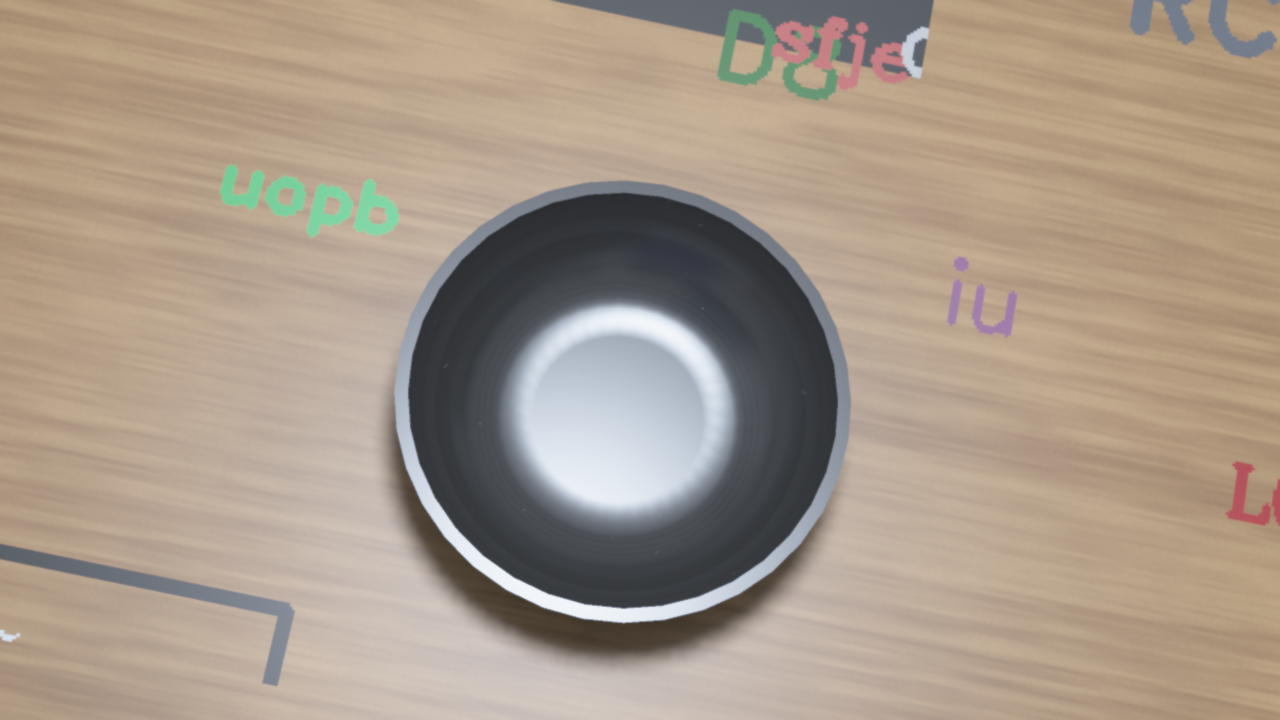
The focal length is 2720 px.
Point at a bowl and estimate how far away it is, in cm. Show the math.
Location: (622, 401)
Endpoints: (403, 338), (841, 463)
Span in pixels = sqrt((841 - 403)**2 + (463 - 338)**2) = 455 px
Physical span ~ 10.3 cm
Depth = focal length * physical span / span in pixels = 2720 * 10.3 / 455 = 61.6 cm
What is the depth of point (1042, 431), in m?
0.648
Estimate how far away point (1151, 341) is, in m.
0.656
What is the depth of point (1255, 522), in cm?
64.6
